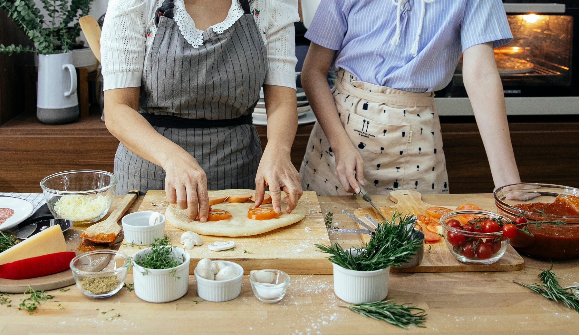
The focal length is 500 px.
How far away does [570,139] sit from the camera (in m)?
2.40

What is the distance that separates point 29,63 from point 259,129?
1.30 m

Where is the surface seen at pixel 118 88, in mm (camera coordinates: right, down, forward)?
(-450, -207, 1308)

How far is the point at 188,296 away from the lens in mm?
928

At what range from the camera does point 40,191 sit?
2.23 meters

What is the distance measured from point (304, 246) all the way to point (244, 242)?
5.3 inches

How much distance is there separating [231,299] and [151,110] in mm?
734

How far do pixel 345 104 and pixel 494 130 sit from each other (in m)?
0.48

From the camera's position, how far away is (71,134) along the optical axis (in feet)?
7.27

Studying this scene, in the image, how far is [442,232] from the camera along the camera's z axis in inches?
44.9

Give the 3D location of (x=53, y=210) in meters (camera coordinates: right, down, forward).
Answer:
(-0.58, 0.11, 1.22)

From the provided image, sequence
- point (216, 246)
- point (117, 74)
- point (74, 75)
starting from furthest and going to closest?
point (74, 75) > point (117, 74) > point (216, 246)

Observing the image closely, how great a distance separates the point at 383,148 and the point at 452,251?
61 centimetres

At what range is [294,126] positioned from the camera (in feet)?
4.84

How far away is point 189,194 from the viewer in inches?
43.5

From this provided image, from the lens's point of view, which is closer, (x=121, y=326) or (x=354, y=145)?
(x=121, y=326)

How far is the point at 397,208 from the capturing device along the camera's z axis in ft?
4.37

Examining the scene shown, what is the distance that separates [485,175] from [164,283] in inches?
76.1

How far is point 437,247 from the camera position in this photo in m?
1.12

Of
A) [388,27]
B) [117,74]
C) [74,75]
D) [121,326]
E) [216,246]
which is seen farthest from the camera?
[74,75]

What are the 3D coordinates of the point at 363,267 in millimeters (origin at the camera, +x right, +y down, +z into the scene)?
(136, 183, 911)

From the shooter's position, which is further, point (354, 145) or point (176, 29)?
point (354, 145)
